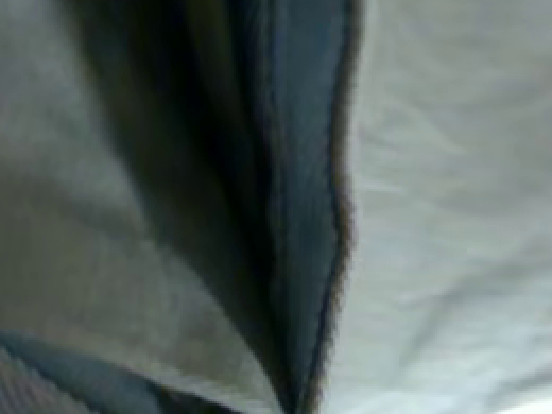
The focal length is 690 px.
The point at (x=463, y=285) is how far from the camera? 36.6 centimeters
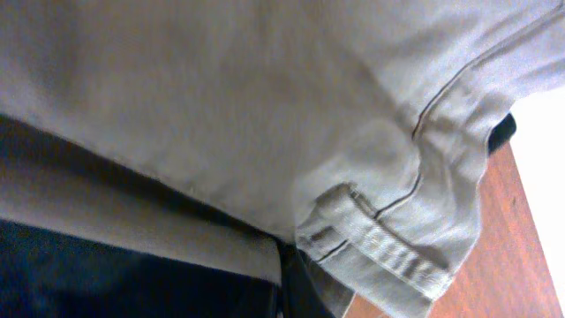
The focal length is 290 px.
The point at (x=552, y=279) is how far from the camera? 28.0 centimeters
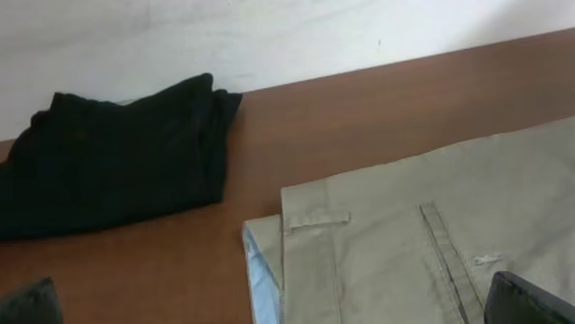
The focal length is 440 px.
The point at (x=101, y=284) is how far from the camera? 36.3 centimeters
